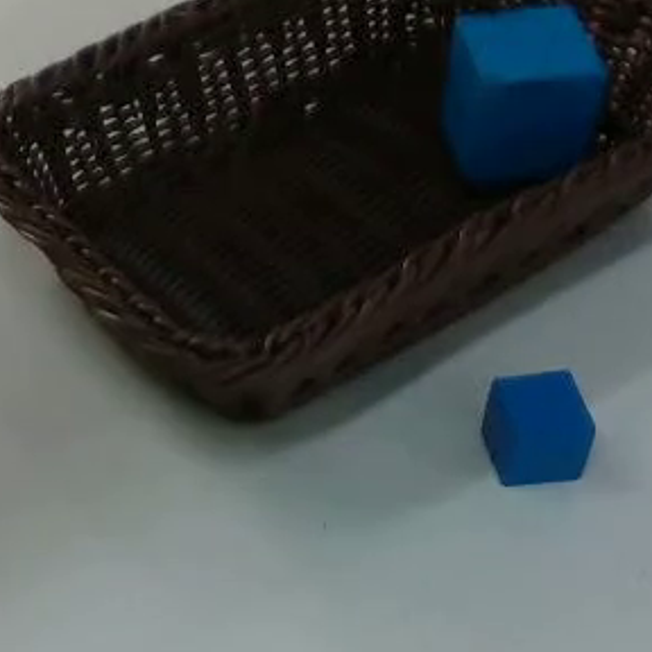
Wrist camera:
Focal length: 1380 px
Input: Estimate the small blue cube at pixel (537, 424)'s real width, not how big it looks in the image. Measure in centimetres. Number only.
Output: 4
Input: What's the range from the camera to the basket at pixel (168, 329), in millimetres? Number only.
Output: 486
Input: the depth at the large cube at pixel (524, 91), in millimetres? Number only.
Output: 564
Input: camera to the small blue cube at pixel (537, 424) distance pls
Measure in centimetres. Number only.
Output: 49
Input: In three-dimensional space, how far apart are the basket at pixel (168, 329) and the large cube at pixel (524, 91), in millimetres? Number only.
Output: 196
